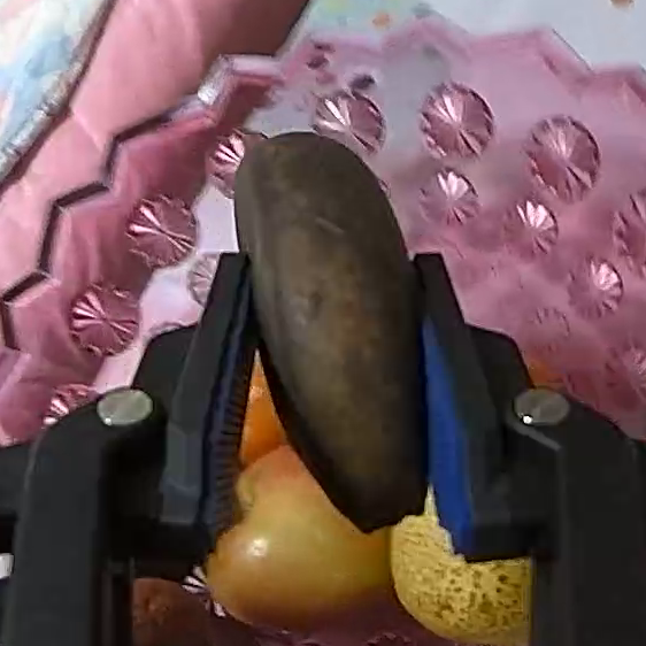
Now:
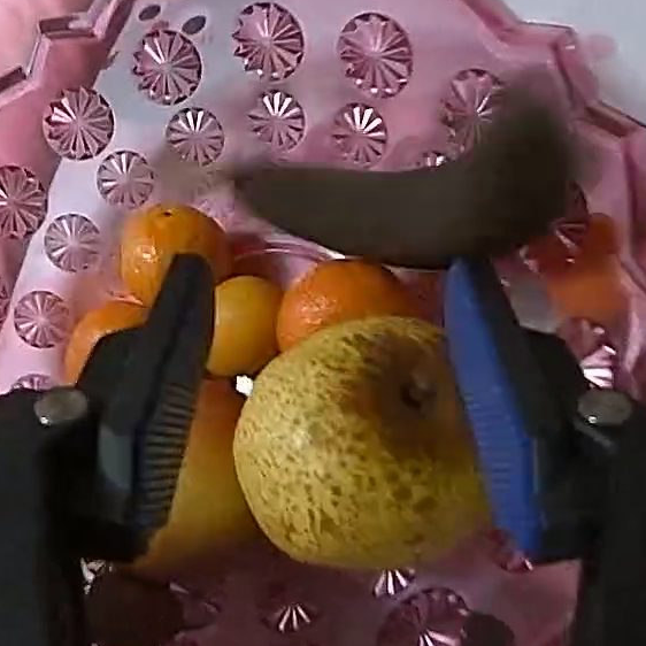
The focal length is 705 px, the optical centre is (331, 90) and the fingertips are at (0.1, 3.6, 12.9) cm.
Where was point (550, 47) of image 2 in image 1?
out of view
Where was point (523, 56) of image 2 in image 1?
out of view
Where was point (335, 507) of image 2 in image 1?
[496, 591]
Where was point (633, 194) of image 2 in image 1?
out of view
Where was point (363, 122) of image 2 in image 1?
[536, 218]
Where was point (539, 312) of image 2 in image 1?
out of view
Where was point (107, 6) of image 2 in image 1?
[301, 57]
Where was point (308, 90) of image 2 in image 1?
[486, 177]
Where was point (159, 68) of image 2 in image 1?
[340, 128]
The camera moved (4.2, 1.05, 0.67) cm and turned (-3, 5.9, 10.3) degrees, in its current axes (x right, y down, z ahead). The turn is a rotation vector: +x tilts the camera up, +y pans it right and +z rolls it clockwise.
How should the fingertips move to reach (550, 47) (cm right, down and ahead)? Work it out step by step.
Match in image 1: out of view, so can't triangulate
Estimated depth ≈ 18.8 cm
Right of the camera ≈ 6.0 cm
Down from the camera ≈ -1.2 cm
From the fingertips = (right, down, depth) - fingertips = (6.0, -1.2, 18.8) - (0.1, 3.6, 12.9) = (5.9, -4.8, 5.9) cm
Between the fingers? no
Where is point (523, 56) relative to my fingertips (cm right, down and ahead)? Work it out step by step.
Match in image 1: out of view, so can't triangulate
Estimated depth ≈ 19.5 cm
Right of the camera = (x - centre x) · depth / focal length = (523 - 331) · 19.5 / 705 = 5.3 cm
Down from the camera = (y - centre y) · depth / focal length = (56 - 90) · 19.5 / 705 = -0.9 cm
From the fingertips = (right, down, depth) - fingertips = (5.3, -0.9, 19.5) - (0.1, 3.6, 12.9) = (5.2, -4.5, 6.6) cm
Between the fingers? no
